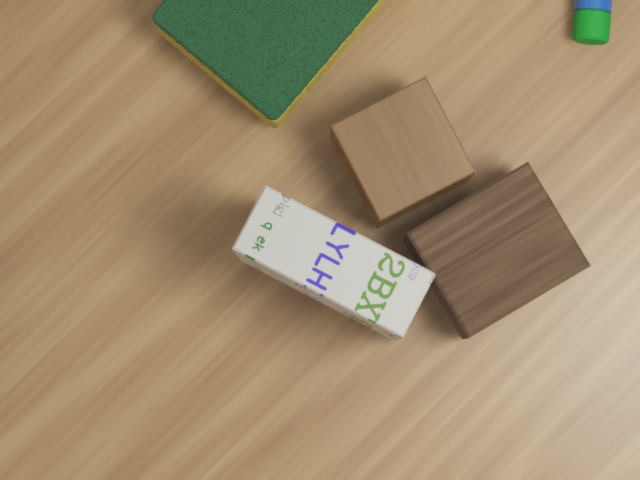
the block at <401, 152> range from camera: 76.6 cm
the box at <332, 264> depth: 72.2 cm
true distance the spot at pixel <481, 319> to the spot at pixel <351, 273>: 7.2 cm
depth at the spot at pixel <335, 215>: 80.9 cm
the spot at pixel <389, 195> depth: 76.5 cm
